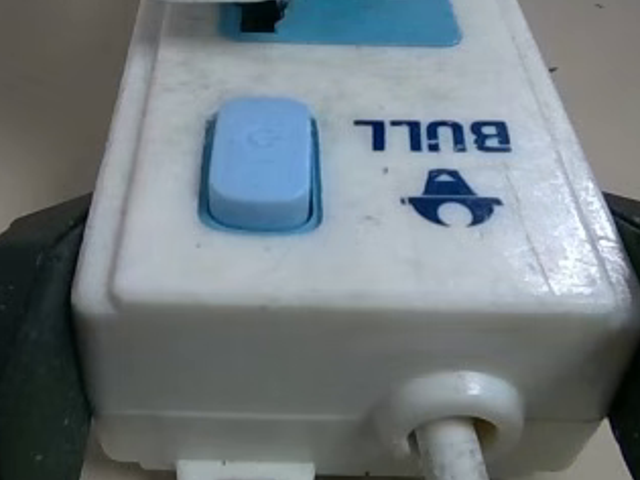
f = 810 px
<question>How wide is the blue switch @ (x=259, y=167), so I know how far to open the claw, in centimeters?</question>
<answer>1.3</answer>
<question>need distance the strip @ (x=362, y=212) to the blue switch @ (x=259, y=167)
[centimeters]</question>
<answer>1.2</answer>
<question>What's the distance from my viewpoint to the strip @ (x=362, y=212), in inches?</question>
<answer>3.4</answer>
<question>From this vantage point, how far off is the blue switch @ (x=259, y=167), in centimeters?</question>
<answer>8.5</answer>
